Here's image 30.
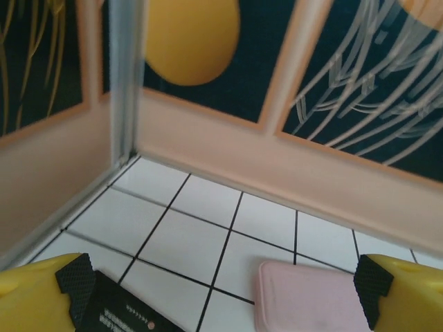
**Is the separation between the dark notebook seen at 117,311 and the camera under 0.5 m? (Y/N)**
Y

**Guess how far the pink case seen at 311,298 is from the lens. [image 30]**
0.310 m

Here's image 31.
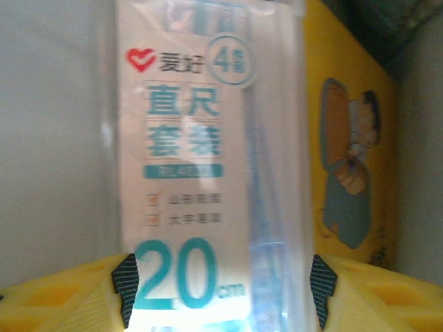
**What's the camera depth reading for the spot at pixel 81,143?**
0.117 m

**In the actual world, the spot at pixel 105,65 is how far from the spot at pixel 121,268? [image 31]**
0.088 m

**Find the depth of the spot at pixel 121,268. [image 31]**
0.081 m

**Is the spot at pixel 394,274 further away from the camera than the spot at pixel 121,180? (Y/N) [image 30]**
N

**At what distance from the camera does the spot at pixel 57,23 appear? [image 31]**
0.110 m

